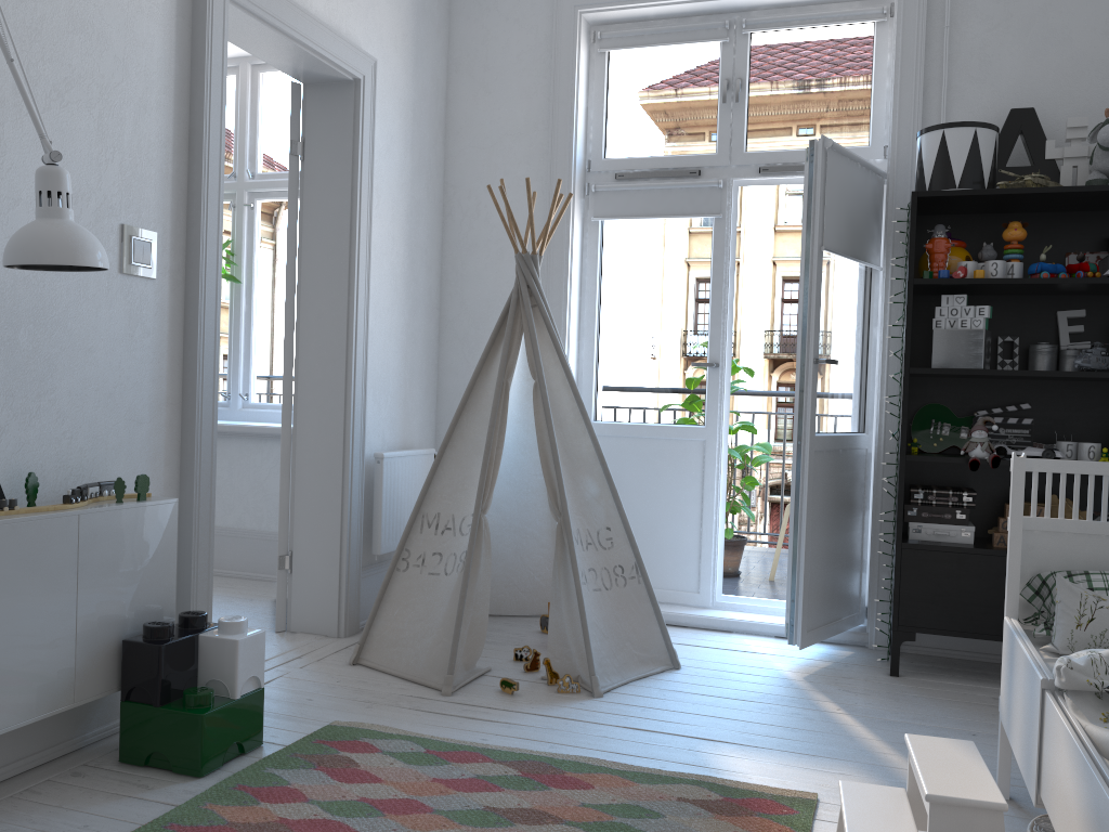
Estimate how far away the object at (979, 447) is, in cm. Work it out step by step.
Edge pixels: (980, 417), (993, 468)
True span: about 17.9 cm
Apparent span = sqrt((993 - 980)^2 + (468 - 417)^2) = 53 px
Focal length: about 960 px
Depth = focal length * true span / apparent span = 960 * 17.9 / 53 = 324.2 cm
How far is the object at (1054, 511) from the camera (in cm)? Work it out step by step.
Edge pixels: (994, 528), (1098, 515)
True span: about 36.9 cm
Apparent span = sqrt((1098 - 994)^2 + (528 - 515)^2) = 105 px
Depth = focal length * true span / apparent span = 960 * 36.9 / 105 = 337.4 cm
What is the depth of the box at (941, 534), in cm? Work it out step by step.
Edge pixels: (908, 531), (974, 535)
True span: about 23.7 cm
Apparent span = sqrt((974 - 908)^2 + (535 - 531)^2) = 66 px
Depth = focal length * true span / apparent span = 960 * 23.7 / 66 = 344.7 cm
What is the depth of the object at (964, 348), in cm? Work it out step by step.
Edge pixels: (932, 348), (990, 348)
True span: about 20.4 cm
Apparent span = 990 - 932 = 58 px
Depth = focal length * true span / apparent span = 960 * 20.4 / 58 = 337.7 cm
